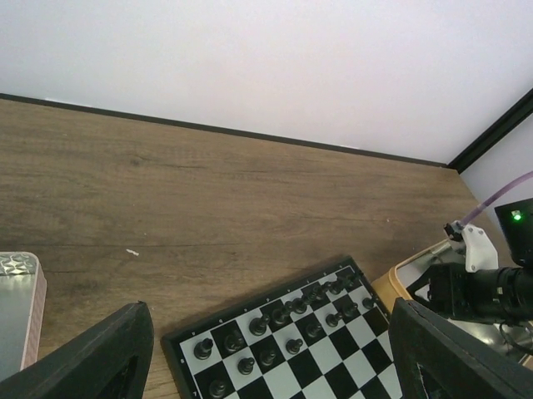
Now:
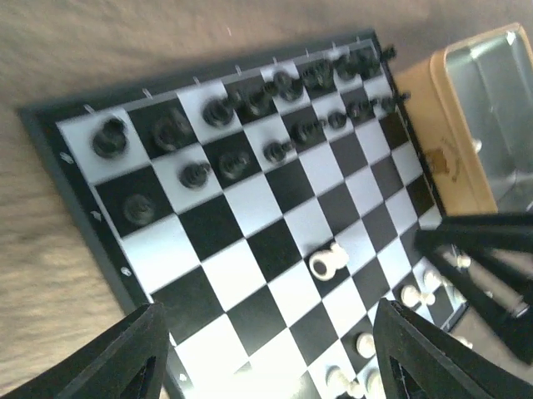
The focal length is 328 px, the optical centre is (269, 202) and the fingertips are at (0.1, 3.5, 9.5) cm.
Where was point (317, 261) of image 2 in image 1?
out of view
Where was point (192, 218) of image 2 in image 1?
[245, 393]
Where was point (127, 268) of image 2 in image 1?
out of view
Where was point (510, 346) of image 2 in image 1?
out of view
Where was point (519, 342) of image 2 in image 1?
out of view
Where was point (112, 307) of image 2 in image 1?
out of view
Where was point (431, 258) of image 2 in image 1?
out of view
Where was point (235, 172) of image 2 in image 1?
[268, 362]
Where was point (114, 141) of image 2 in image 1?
[205, 350]
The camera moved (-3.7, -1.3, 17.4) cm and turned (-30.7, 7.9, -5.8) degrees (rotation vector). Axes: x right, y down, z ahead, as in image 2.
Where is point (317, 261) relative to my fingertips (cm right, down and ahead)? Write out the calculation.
In image 1: out of view, so can't triangulate
Depth by eye ≈ 22.4 cm
Right of the camera = (x - centre x) × depth / focal length = (317 - 269) × 22.4 / 328 = 3.3 cm
Down from the camera = (y - centre y) × depth / focal length = (261 - 202) × 22.4 / 328 = 4.0 cm
From the fingertips = (right, down, depth) - fingertips = (3.3, 4.0, 22.4) - (0.1, 3.5, 9.5) = (3.2, 0.5, 12.9) cm
Between the fingers? no
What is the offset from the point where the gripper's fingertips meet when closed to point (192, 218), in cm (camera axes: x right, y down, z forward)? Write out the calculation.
In image 1: (245, 393)
Lens distortion: small, but the shift is too small to rely on once the turn is undone
Depth by eye ≈ 18.7 cm
Right of the camera = (x - centre x) × depth / focal length = (192 - 269) × 18.7 / 328 = -4.4 cm
Down from the camera = (y - centre y) × depth / focal length = (218 - 202) × 18.7 / 328 = 0.9 cm
From the fingertips = (right, down, depth) - fingertips = (-4.4, 0.9, 18.7) - (0.1, 3.5, 9.5) = (-4.5, -2.6, 9.2) cm
Between the fingers? no
